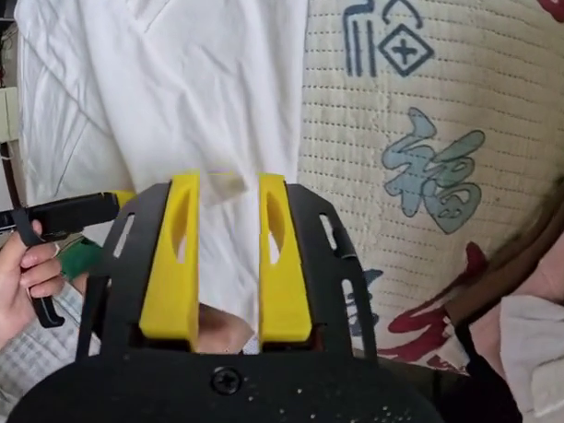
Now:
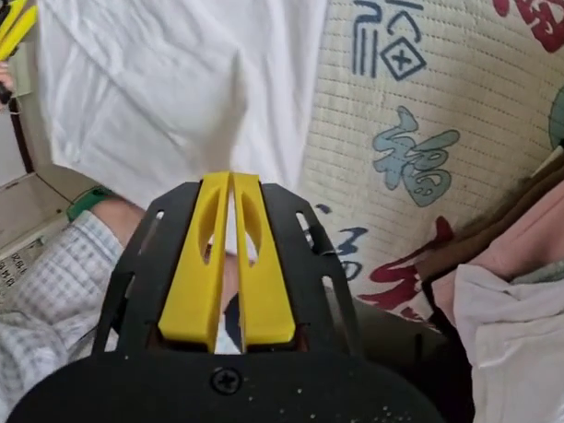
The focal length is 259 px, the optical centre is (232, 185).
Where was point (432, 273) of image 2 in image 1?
[468, 313]
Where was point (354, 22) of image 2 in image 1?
[343, 15]
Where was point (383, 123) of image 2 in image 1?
[393, 131]
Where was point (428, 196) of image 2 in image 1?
[456, 219]
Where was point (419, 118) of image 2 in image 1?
[436, 119]
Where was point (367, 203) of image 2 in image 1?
[380, 237]
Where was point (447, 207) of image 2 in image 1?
[478, 230]
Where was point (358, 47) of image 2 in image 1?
[352, 43]
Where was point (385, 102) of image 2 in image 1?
[392, 105]
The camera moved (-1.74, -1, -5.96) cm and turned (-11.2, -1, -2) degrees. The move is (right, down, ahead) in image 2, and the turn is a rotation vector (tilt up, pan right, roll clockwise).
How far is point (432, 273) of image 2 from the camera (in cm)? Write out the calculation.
Match in image 1: (468, 313)
Lens distortion: too large to triangulate
Estimated depth ≈ 23.1 cm
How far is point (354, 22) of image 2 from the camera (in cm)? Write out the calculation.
Match in image 1: (343, 15)
Lens distortion: too large to triangulate
Estimated depth ≈ 19.7 cm
